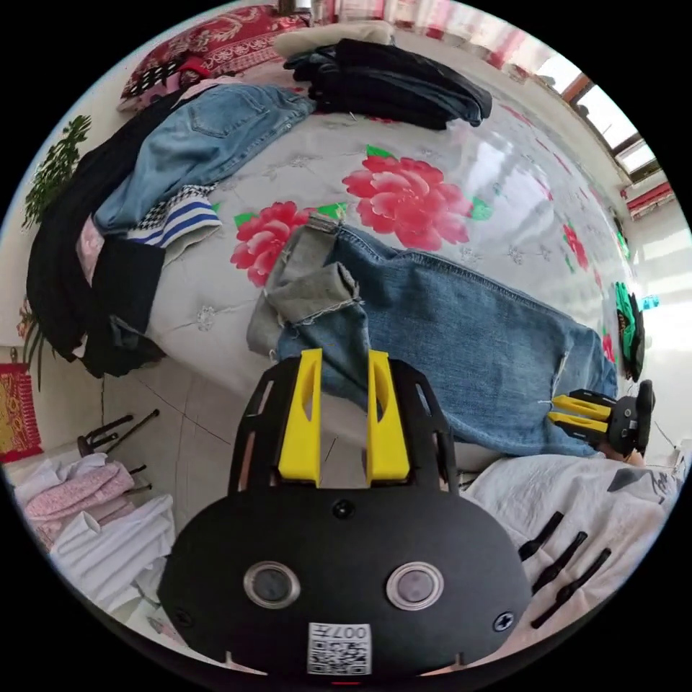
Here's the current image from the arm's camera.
[request] What's the range from the camera to the surface at (207, 447)? Answer in a sentence.
[reply] The surface at (207, 447) has a depth from the camera of 92.3 cm.
[request] Length of the straight line joining the surface at (517, 300) and the surface at (404, 189)? Answer in a sentence.
[reply] In the real scene, the surface at (517, 300) and the surface at (404, 189) are separated by 22.5 cm, point to point.
[request] How far is the surface at (370, 249) from where the picture was taken? Answer in a sentence.
[reply] Along the camera's viewing axis, the surface at (370, 249) is 19.9 cm out.
[request] What depth does the camera see the surface at (517, 300) at? Answer in a sentence.
[reply] The surface at (517, 300) lies at roughly 21.7 cm from the camera.
[request] Compute the depth of the surface at (440, 269) in camera coordinates. Answer in a sentence.
[reply] From where the picture was taken, the surface at (440, 269) is about 20.4 cm away.
[request] Judge whether the surface at (223, 321) lies more than 8.4 cm away from the camera.
[reply] yes
[request] From the camera, how far is the surface at (202, 311)? Answer in a sentence.
[reply] Looking through the camera, the surface at (202, 311) is about 20.4 cm away.
[request] Need depth of the surface at (404, 189) from the camera. Answer in a sentence.
[reply] The range from the camera to the surface at (404, 189) is 23.0 cm.
